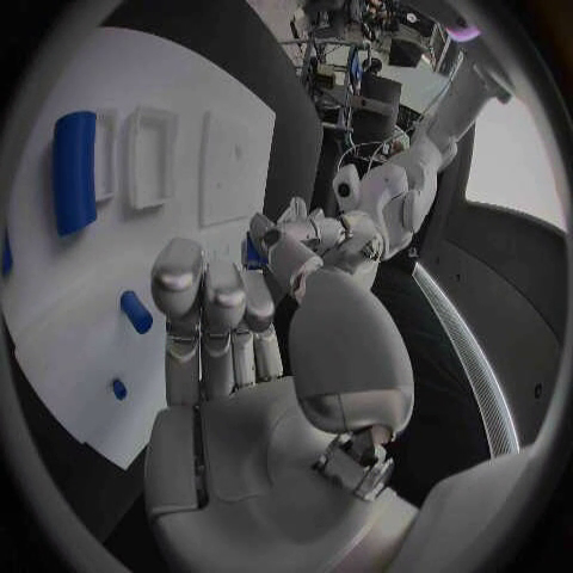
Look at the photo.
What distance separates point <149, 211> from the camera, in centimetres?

11.4 cm

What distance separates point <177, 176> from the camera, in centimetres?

12.9 cm

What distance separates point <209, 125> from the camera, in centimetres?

13.3 cm

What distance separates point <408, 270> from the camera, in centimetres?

232.8 cm

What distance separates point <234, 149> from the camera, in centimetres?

18.1 cm

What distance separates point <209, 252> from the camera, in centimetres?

20.4 cm

